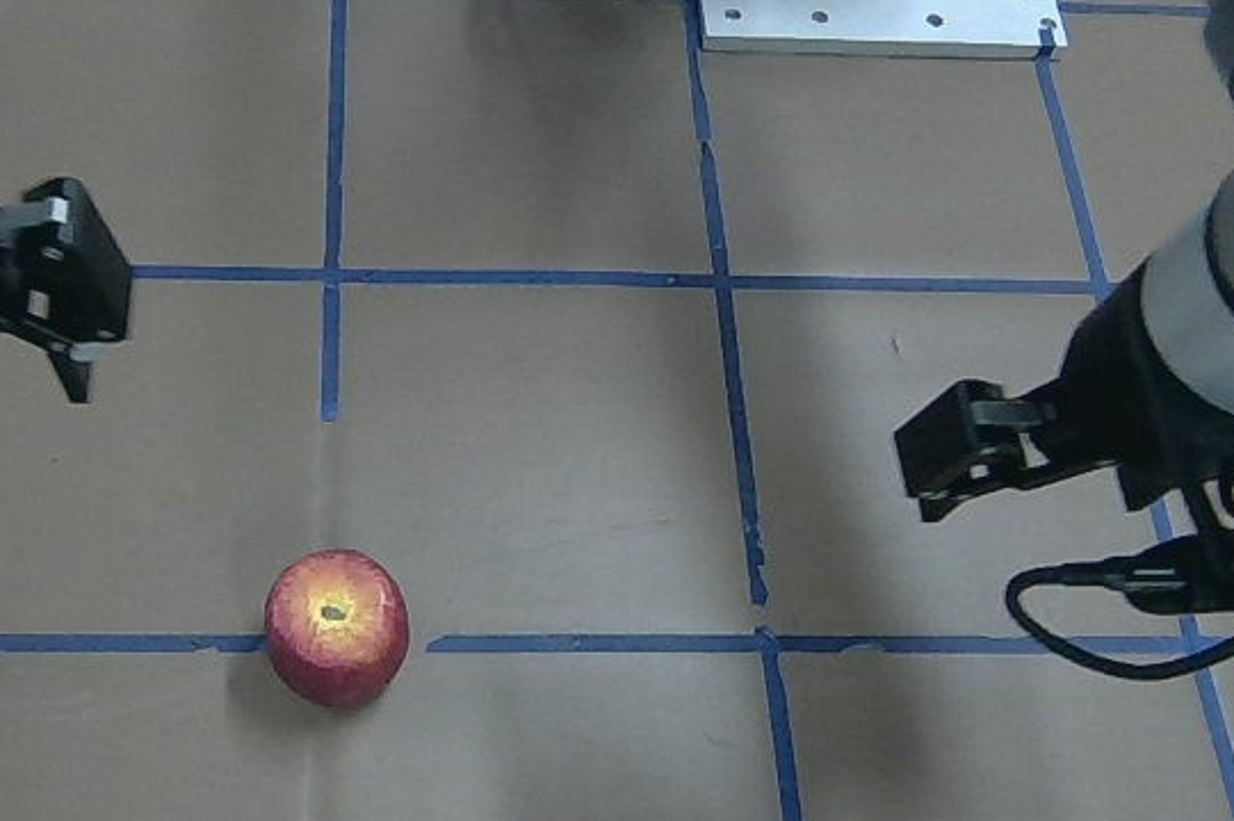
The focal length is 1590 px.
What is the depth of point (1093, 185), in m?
1.035
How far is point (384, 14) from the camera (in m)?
1.082
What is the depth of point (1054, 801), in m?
0.830
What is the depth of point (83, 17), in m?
1.060
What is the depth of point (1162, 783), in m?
0.834
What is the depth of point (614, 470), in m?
0.912
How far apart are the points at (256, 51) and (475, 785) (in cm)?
50.8
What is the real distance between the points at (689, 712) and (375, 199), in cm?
37.5
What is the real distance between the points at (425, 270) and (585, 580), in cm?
22.6
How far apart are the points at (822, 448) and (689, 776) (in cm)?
22.0
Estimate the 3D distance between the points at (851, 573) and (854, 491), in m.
0.049
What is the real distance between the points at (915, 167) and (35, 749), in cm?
65.3
